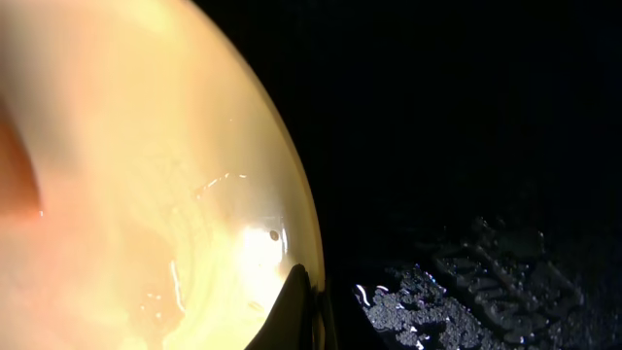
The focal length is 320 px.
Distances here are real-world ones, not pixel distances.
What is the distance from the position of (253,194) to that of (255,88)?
3.1 centimetres

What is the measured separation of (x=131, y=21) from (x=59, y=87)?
0.114 ft

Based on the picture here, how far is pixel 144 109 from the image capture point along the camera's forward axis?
97 mm

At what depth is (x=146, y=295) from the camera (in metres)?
0.116

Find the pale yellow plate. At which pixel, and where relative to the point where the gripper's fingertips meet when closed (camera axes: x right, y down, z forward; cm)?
[147, 146], offset (-5.1, -4.4, 0.5)

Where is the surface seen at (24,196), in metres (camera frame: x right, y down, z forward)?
(-0.108, 0.009, 0.119)

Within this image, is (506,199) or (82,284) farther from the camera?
(82,284)

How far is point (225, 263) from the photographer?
0.102 m

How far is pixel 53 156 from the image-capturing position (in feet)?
0.352

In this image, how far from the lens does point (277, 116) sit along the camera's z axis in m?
0.089

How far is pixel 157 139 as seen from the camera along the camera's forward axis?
99mm

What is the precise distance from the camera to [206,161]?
0.320 ft

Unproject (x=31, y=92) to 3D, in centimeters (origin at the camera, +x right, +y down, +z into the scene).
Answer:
(-9.1, -2.7, 10.3)

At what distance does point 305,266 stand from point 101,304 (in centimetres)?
9.0

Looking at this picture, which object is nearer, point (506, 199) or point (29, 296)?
point (506, 199)

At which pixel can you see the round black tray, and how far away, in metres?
(466, 117), 0.081 metres

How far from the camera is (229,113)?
0.092 meters

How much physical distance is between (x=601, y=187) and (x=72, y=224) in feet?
0.555

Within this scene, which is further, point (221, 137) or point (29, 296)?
point (29, 296)
